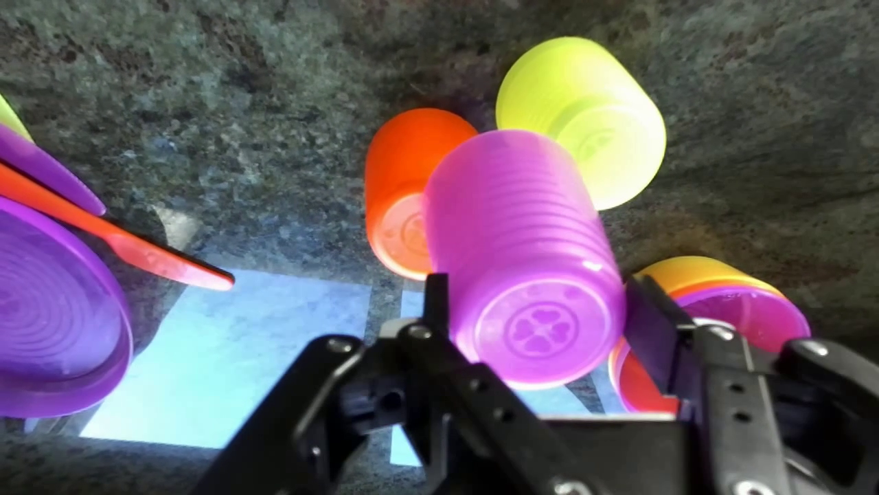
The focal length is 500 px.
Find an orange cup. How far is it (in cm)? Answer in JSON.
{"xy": [416, 138], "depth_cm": 25.8}
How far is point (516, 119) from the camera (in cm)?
25.4
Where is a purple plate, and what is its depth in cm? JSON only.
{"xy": [65, 318], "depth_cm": 35.2}
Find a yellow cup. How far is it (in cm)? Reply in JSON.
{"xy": [572, 97], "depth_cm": 21.7}
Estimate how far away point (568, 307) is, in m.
0.150
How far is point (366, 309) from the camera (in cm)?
36.3
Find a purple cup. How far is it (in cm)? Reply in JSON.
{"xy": [514, 229], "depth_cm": 15.2}
